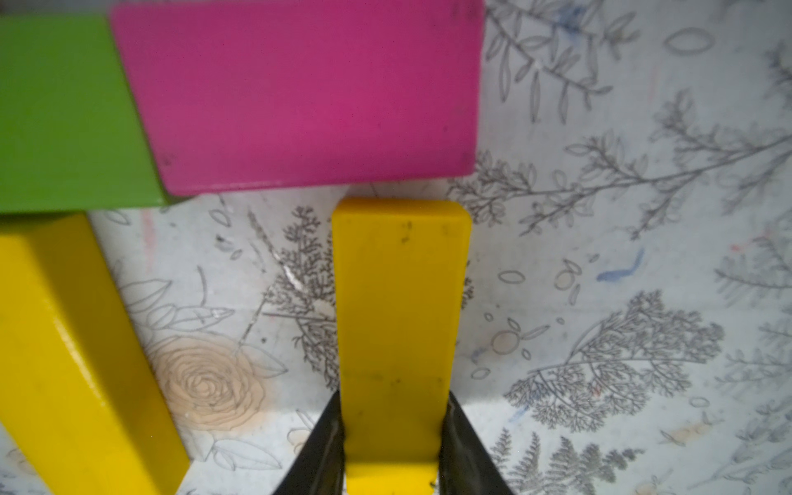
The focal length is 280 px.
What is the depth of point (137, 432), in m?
0.08
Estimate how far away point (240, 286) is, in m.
0.08
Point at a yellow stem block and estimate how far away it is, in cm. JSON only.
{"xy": [72, 352], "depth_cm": 6.6}
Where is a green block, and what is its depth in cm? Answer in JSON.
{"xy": [63, 116], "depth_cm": 4.8}
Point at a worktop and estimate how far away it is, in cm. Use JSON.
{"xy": [600, 240], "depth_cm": 7.9}
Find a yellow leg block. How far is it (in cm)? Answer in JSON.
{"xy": [398, 299], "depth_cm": 6.5}
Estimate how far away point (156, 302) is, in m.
0.08
